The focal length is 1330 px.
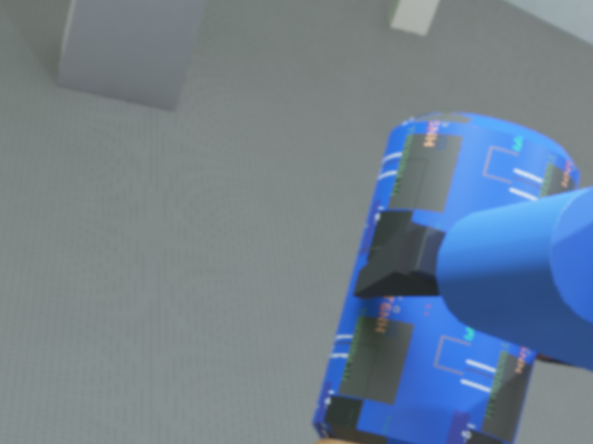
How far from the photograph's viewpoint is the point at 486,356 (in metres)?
0.483

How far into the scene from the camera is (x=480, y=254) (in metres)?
0.390

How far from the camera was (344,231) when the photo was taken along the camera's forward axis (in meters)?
2.411

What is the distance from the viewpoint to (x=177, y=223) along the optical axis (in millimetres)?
2264

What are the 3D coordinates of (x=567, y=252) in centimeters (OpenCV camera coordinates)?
(7.1, 0.8, 35.9)

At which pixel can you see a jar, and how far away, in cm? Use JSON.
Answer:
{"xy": [411, 358], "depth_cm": 48.0}

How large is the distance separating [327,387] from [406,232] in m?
0.105

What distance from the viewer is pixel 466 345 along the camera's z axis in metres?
0.481

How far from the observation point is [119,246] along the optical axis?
215.2 cm

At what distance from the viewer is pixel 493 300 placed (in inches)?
15.27

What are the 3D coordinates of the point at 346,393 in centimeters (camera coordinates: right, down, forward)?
(1.8, 6.3, 48.9)

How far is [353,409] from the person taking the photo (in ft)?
1.588
